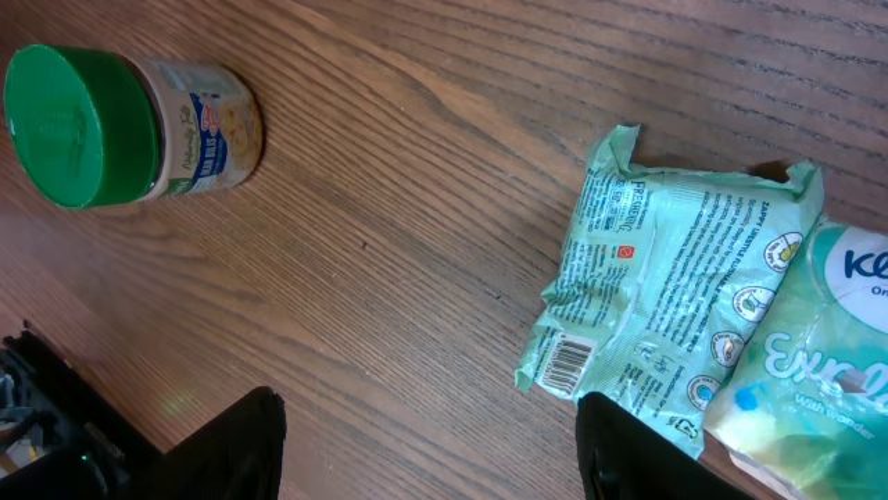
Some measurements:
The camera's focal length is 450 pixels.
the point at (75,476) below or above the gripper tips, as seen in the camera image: below
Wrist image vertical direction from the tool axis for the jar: up
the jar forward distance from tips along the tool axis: 11.2 cm
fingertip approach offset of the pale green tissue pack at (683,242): 6.0 cm
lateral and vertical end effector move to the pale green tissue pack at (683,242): 7.8 cm to the right / 1.3 cm up
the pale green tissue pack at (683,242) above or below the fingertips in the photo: above
